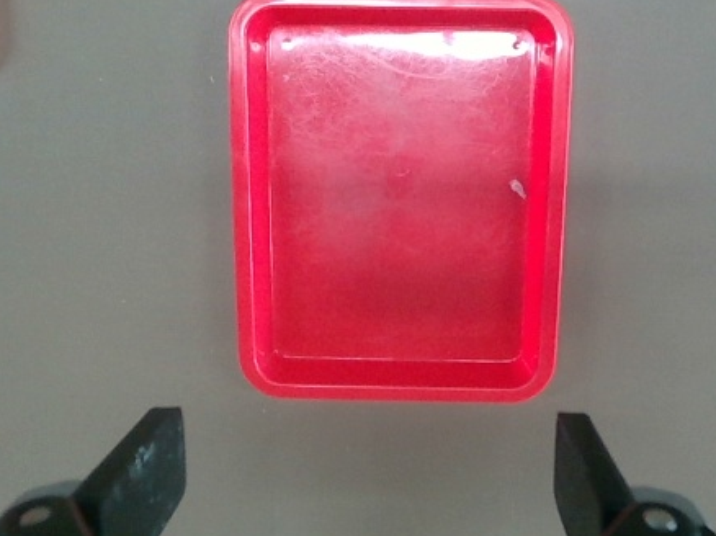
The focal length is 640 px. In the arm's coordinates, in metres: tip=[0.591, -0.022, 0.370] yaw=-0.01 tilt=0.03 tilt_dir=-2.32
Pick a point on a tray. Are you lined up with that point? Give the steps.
Tray: at (401, 211)
Spot straight below the gripper: (410, 204)
Offset right in the picture ≈ -0.007 m
Offset up in the picture ≈ -0.005 m
Picture right, in the arm's axes = (cos(yaw), sin(yaw)) = (cos(-0.01), sin(-0.01)) = (1.000, -0.010)
Picture up, in the arm's axes = (-sin(yaw), cos(yaw)) = (0.010, 1.000)
Move = offset right × picture right + offset up × picture up = -0.007 × (1.000, -0.010) + (-0.005) × (0.010, 1.000) = (-0.007, -0.005) m
New position = tip + move = (0.591, -0.022) + (-0.007, -0.005) = (0.584, -0.027) m
Length of the move = √((-0.007)² + (-0.005)²) = 0.009 m
Lined up (within 0.02 m)? 0.009 < 0.02, so yes
